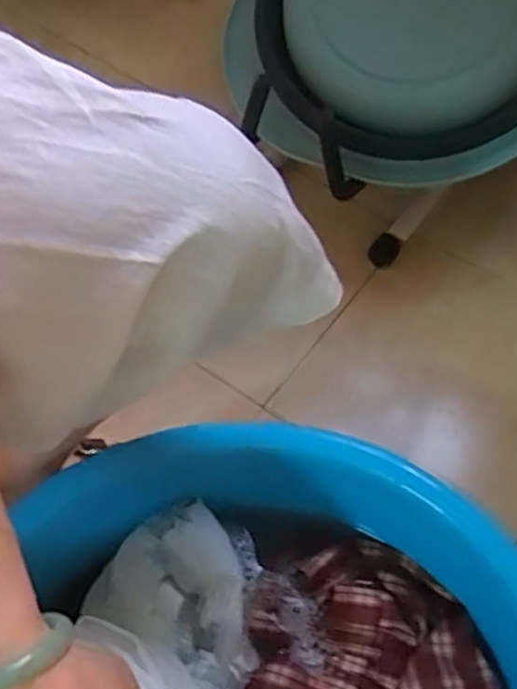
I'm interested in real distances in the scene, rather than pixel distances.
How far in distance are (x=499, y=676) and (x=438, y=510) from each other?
14.3 centimetres

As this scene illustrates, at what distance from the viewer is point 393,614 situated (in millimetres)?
517

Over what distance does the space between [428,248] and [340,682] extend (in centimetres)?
51.3

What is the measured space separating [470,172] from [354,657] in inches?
18.82

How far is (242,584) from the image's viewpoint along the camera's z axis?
55.2cm

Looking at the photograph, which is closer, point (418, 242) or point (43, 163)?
point (43, 163)

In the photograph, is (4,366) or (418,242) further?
(418,242)

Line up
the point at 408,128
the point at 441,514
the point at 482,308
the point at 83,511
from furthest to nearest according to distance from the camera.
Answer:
the point at 482,308
the point at 408,128
the point at 83,511
the point at 441,514

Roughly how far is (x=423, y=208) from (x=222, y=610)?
0.53 m

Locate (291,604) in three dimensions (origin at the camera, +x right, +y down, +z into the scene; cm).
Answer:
(2.8, 21.8, 54.5)

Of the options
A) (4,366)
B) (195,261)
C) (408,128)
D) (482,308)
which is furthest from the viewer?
(482,308)

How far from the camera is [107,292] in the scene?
327 millimetres

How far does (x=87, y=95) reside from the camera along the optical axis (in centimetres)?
32.8

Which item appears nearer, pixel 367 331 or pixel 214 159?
pixel 214 159

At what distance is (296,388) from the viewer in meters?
0.75

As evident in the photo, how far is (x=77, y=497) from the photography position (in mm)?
538

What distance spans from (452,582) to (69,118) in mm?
430

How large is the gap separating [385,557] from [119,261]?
0.37m

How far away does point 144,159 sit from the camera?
1.040 ft

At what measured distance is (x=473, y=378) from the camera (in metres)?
0.74

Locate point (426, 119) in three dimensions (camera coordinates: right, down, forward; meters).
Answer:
(0.170, -0.225, 0.677)

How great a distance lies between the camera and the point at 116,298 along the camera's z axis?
0.33m

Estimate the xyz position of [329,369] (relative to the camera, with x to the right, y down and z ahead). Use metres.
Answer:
(0.081, 0.028, 0.750)
